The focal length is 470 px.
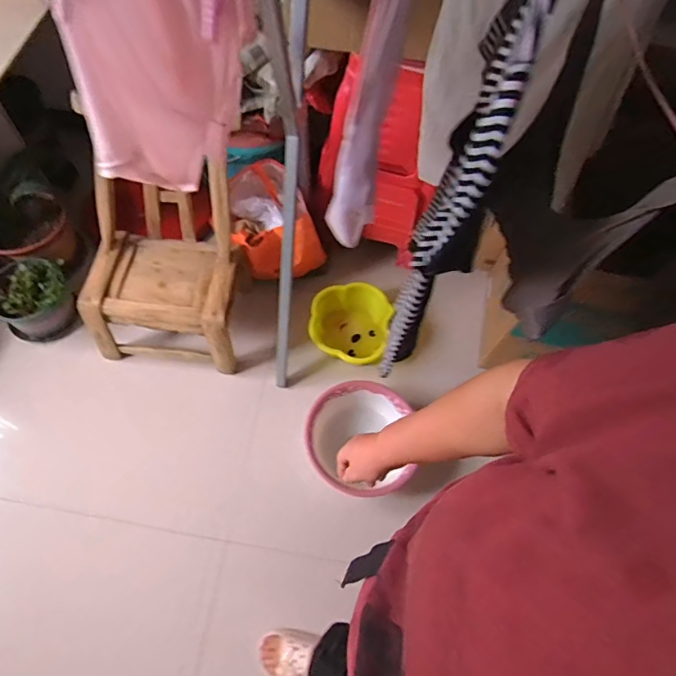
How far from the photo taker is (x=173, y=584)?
120.4 cm

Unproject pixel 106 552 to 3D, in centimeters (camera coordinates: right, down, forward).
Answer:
(-59.9, 55.6, 119.9)

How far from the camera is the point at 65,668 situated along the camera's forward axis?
113.2cm

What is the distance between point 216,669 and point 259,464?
0.50 metres

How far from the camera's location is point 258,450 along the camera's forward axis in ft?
4.40

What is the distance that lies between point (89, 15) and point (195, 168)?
0.28m

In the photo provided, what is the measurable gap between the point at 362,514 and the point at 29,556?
852 millimetres

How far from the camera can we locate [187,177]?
2.244 feet

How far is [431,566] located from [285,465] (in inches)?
42.02

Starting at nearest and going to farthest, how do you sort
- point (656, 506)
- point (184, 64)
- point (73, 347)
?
point (656, 506) < point (184, 64) < point (73, 347)

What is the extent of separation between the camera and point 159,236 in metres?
1.27

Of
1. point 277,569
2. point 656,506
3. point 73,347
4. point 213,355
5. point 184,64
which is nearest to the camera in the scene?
point 656,506

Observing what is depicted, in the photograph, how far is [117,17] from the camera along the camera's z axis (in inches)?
18.24

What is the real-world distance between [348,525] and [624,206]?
0.98 m

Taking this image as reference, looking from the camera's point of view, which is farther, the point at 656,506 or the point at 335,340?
the point at 335,340

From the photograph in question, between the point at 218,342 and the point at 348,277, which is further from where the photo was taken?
the point at 348,277

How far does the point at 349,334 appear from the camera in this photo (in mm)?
1445

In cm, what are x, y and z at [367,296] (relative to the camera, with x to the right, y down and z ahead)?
(9.0, -12.6, 144.9)

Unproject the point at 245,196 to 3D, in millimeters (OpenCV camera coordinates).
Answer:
(-259, -398, 1308)

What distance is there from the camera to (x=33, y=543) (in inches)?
46.47

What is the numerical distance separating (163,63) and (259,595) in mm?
1151

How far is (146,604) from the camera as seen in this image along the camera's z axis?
1190 millimetres

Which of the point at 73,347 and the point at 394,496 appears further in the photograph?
the point at 73,347
